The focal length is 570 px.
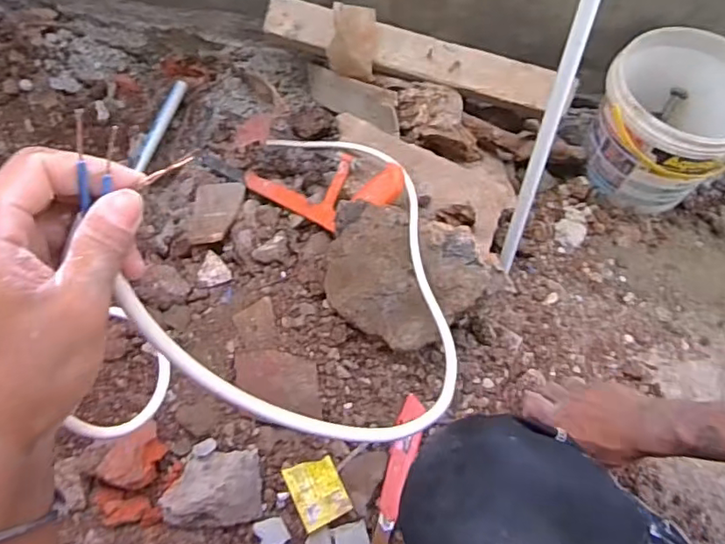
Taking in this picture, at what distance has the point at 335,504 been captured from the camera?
680 millimetres

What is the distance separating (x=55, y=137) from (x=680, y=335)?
1.07 m

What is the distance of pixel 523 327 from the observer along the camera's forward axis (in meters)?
0.77

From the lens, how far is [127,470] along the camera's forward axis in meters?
0.67

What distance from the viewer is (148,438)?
68.6 centimetres

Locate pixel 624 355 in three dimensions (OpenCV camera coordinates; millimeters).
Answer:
(347, 110, 753)

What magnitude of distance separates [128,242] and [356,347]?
1.648 feet

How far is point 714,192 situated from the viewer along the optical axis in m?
0.92

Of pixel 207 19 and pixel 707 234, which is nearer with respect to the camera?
pixel 707 234

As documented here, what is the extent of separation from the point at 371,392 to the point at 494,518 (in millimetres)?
411

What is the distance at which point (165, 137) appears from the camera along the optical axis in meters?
1.10

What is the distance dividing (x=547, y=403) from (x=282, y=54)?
761 millimetres

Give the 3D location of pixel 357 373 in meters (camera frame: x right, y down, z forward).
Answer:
(-0.006, 0.130, 0.729)

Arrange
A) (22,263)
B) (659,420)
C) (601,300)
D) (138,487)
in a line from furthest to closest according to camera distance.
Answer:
(601,300) > (138,487) > (659,420) > (22,263)

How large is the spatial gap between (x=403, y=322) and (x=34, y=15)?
3.041 feet

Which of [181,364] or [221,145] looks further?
[221,145]

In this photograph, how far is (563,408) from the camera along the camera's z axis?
0.58 meters

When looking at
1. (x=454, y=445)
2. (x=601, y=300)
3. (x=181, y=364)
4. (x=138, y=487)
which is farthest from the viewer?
(x=601, y=300)

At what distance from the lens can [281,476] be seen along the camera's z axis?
2.265 ft

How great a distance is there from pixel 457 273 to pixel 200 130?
1.949 ft

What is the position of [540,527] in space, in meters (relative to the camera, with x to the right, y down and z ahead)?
(0.100, 0.143, 0.317)

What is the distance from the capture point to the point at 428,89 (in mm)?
863

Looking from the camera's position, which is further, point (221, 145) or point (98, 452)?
point (221, 145)
